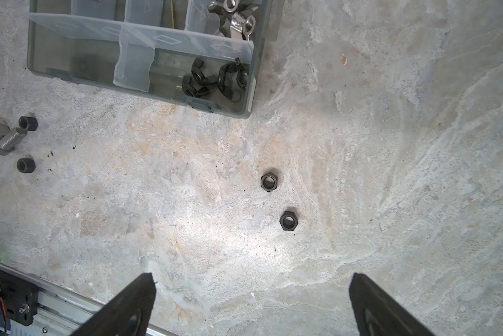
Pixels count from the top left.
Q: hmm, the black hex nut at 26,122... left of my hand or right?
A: Left
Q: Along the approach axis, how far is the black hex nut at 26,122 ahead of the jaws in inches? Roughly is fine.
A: Around 10 inches
